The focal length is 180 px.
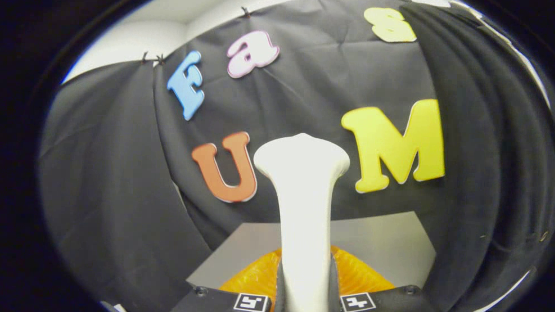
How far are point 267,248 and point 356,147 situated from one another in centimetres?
39.2

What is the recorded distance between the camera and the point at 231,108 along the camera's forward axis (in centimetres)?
57.6

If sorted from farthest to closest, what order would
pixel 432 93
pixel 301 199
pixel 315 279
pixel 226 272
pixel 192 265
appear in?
pixel 192 265
pixel 432 93
pixel 226 272
pixel 301 199
pixel 315 279

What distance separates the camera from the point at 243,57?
1.722ft

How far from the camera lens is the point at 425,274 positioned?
5.23 inches

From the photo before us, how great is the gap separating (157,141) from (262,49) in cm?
58.3

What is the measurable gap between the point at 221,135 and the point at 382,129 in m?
0.513

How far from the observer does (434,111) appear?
14.05 inches

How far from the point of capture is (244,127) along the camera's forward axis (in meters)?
0.580

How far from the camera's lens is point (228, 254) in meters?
0.342

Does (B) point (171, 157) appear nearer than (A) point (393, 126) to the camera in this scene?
No

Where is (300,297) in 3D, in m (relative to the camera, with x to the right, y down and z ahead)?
(0.008, 0.086, 0.067)

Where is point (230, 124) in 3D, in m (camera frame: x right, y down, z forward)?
(-0.161, -0.123, 0.591)

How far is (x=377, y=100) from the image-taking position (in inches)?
17.32

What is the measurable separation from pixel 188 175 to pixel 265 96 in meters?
0.459

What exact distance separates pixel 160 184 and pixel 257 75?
594 mm

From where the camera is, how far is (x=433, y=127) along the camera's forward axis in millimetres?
368

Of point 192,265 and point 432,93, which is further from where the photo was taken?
point 192,265

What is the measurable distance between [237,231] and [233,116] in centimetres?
40.9

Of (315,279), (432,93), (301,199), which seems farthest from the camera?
(432,93)

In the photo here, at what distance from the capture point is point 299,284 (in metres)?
0.074

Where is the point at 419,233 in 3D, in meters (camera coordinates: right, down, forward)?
(0.275, 0.171, 0.241)

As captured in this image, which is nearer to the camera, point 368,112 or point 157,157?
point 368,112
